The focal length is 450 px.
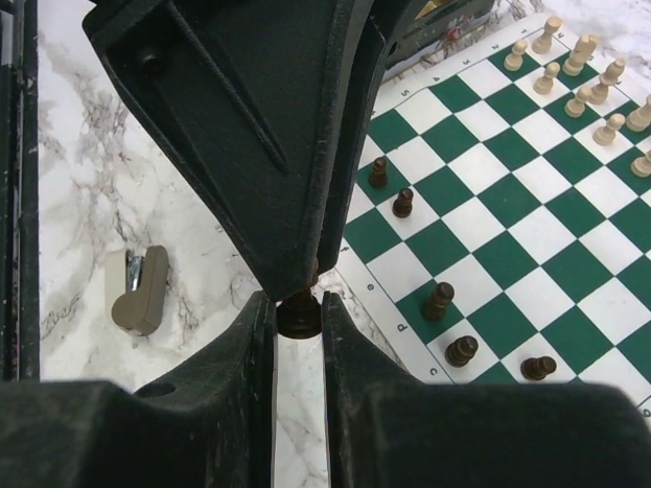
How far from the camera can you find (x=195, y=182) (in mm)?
121

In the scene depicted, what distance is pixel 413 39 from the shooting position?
15.76 inches

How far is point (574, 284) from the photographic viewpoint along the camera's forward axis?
1.118 feet

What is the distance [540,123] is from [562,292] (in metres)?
0.157

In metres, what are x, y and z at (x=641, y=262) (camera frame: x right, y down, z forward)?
(0.241, 0.014, 0.348)

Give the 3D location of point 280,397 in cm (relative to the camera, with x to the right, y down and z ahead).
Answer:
(-3.1, 10.6, 31.2)

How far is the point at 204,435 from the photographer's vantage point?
49 millimetres

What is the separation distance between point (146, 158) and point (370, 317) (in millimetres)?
239

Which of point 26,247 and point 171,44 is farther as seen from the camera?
point 26,247

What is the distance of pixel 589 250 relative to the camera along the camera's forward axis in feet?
1.156

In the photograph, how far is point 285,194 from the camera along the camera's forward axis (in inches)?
4.79

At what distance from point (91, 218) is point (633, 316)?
0.427 m

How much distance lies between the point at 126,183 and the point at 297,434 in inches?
9.84

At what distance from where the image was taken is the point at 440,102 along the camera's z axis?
41.4 centimetres

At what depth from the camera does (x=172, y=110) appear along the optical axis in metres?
0.121

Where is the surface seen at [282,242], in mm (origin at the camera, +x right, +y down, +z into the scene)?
(-12, 0, 125)

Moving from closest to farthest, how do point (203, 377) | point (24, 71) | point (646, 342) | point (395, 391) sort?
1. point (395, 391)
2. point (203, 377)
3. point (646, 342)
4. point (24, 71)

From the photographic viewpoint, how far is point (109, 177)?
0.390 meters

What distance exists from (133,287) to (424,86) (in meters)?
0.308

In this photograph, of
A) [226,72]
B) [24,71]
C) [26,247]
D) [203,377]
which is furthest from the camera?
[24,71]

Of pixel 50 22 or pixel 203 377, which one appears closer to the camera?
pixel 203 377

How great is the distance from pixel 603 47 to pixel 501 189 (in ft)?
0.675

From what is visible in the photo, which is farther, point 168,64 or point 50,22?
point 50,22
